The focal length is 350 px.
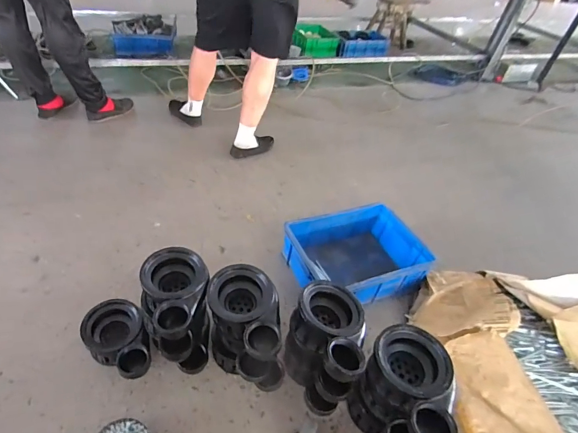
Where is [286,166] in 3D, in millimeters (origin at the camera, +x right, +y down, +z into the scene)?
(-19, -222, 1540)

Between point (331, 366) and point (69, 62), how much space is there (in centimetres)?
148.2

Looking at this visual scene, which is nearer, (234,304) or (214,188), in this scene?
(234,304)

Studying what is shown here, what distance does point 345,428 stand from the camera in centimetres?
83.6

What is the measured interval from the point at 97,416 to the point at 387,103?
2117mm

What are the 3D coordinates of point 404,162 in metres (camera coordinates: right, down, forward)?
(0.461, -0.219, 1.472)

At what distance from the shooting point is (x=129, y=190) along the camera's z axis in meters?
1.264

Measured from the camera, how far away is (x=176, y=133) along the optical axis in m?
1.661

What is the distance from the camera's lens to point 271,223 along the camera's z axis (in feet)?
4.312

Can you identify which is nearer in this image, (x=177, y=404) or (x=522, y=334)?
(x=177, y=404)

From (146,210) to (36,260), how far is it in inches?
14.79

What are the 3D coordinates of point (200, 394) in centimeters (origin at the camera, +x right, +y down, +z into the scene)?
(-21.6, 43.0, 82.3)

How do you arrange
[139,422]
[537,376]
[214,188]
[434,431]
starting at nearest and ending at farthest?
[434,431]
[139,422]
[537,376]
[214,188]

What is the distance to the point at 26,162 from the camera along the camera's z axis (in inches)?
51.44

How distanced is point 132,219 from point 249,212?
0.429 metres

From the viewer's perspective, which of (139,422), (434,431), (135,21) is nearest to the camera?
(434,431)

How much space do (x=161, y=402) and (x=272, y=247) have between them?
1.965 feet

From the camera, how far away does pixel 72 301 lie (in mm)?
936

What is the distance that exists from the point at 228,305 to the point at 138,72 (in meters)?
1.841

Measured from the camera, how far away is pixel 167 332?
2.136 ft

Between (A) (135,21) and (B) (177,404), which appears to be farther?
(A) (135,21)

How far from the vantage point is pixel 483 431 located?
836 mm

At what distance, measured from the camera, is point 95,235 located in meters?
1.109
